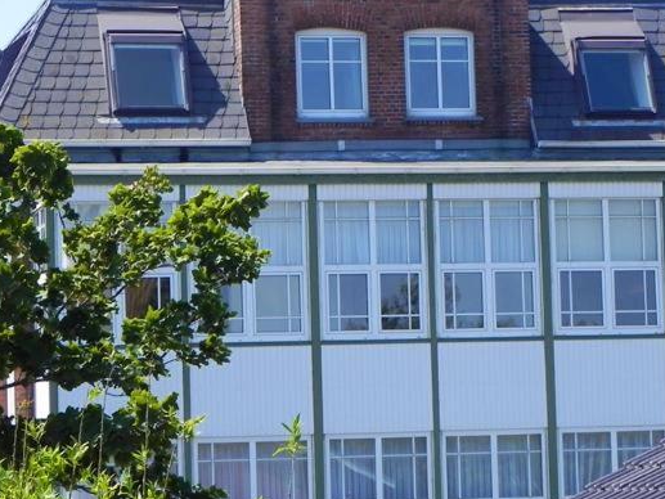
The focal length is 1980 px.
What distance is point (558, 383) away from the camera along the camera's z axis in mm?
26673

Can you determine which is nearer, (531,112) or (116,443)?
(116,443)

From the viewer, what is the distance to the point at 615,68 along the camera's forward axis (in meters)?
30.0

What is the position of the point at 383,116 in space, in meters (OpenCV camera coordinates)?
(0.74, -1.93, 28.74)

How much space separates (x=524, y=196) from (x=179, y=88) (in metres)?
5.21

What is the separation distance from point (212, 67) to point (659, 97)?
265 inches

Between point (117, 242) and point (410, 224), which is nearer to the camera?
point (117, 242)

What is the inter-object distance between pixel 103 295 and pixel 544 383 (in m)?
10.7

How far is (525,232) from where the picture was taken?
1067 inches

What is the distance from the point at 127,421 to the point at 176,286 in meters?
9.89

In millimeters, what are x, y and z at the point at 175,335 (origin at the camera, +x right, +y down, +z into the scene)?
(-1340, 731, 16889)

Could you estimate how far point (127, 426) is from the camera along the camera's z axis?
16082 mm

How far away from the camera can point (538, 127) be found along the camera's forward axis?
2912 centimetres

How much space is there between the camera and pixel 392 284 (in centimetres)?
2662

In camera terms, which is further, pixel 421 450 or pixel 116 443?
pixel 421 450

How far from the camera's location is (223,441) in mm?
25720

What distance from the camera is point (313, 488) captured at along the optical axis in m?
25.8

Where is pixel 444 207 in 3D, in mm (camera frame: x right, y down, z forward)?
(1512, -565, 26842)

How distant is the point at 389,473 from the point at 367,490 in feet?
1.21

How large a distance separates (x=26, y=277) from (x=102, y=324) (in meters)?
0.98

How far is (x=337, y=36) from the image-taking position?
29.1m
